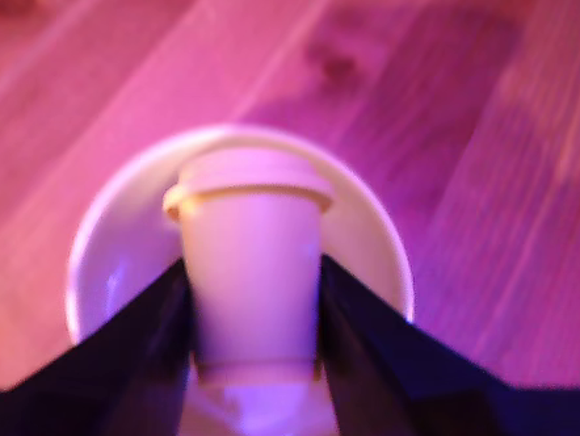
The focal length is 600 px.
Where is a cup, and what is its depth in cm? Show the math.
Location: (246, 205)
Edges: (247, 147), (247, 381)
Apparent span = 381 − 147 = 234 px
True span ≈ 4.4 cm
Distance = focal length × true span ÷ apparent span = 600 × 4.4 ÷ 234 = 11.3 cm
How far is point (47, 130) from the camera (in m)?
0.25
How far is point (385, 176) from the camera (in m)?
0.25
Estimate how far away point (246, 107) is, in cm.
25.8
